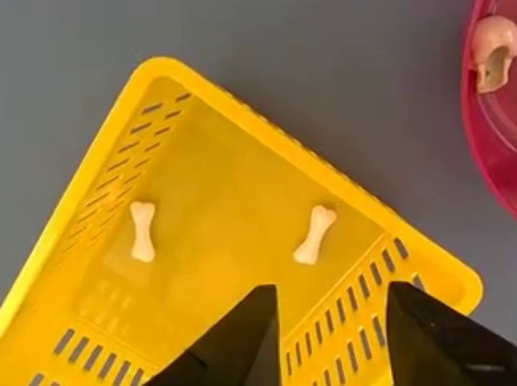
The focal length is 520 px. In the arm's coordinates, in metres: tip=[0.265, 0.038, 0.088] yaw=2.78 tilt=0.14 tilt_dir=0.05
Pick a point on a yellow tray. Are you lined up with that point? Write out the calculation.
Yellow tray: pixel (204, 194)
Where the gripper would land: (345, 175)
Gap right in the image ~ -0.053 m
Gap up in the image ~ -0.008 m
Image right, in the arm's axes = (cos(yaw), sin(yaw)) = (cos(2.78), sin(2.78)) = (-0.935, 0.354)
Image up, in the arm's axes = (-sin(yaw), cos(yaw)) = (-0.354, -0.935)
Move = gap right * image right + gap up * image up = -0.053 * (-0.935, 0.354) + (-0.008) * (-0.354, -0.935) = (0.052, -0.011) m
Target = tip + move = (0.265, 0.038) + (0.052, -0.011) = (0.317, 0.027) m
Length of the move = sqrt(0.052**2 + (-0.011)**2) = 0.053 m
Lined up (within 0.02 m)? 0.053 >= 0.02, so no
